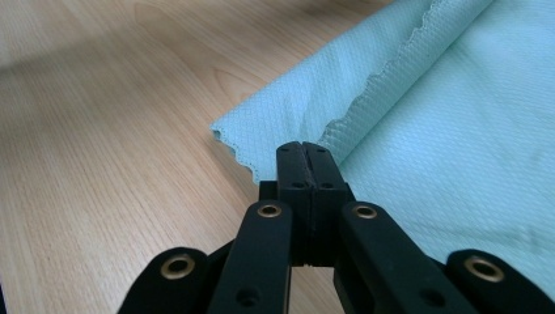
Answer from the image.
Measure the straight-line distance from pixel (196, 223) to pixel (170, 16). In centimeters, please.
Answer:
I'd say 18.1 cm.
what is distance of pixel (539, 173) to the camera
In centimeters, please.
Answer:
I'd estimate 12.1 cm.
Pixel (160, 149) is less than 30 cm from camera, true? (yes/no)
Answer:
yes
